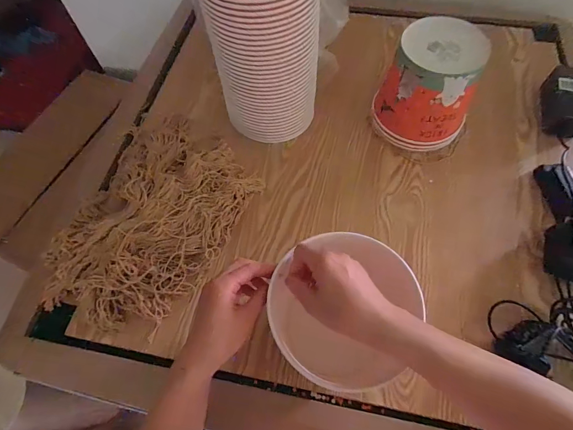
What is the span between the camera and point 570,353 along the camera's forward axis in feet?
1.451

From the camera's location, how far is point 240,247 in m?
0.530

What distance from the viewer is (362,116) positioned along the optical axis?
2.124 ft

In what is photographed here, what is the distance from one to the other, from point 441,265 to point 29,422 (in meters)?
0.777

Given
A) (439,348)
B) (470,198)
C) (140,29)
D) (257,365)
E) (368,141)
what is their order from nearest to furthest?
(439,348)
(257,365)
(470,198)
(368,141)
(140,29)

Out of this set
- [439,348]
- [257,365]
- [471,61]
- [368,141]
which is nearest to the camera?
[439,348]

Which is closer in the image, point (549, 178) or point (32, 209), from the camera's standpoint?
point (549, 178)

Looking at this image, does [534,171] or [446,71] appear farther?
[534,171]

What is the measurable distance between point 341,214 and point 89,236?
1.243ft

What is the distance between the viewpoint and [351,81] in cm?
68.0

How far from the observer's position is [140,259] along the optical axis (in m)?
0.478

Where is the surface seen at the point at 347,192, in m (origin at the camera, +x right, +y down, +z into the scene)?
(0.103, -0.038, 0.575)

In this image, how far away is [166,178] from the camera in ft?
1.735

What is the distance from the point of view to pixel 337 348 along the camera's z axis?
0.473 m

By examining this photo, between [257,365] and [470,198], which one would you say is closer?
[257,365]

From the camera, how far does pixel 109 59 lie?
1201 mm

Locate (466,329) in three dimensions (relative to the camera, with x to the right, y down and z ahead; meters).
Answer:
(0.248, 0.157, 0.468)

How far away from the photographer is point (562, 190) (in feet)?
1.748

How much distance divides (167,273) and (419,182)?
43.2cm

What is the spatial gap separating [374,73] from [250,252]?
0.444 meters

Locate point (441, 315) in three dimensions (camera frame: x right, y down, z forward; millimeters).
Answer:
(219, 142, 482)

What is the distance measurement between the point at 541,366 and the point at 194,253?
466 mm

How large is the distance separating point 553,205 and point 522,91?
0.866 feet
